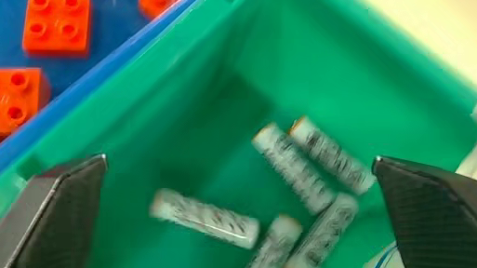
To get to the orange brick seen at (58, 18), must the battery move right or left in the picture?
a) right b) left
b)

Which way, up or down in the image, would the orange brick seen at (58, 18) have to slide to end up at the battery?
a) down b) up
a)

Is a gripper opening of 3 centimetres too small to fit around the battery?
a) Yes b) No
b)

